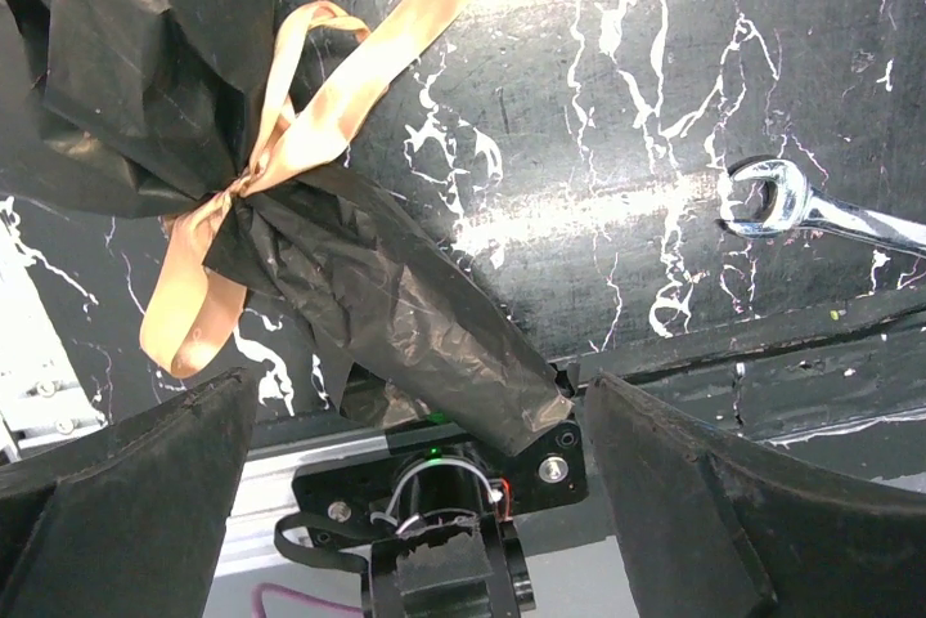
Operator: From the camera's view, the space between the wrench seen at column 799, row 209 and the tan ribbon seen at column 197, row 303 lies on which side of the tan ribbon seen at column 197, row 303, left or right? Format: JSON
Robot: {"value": "right"}
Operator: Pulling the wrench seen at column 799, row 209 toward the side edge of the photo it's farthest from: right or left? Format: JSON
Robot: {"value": "left"}
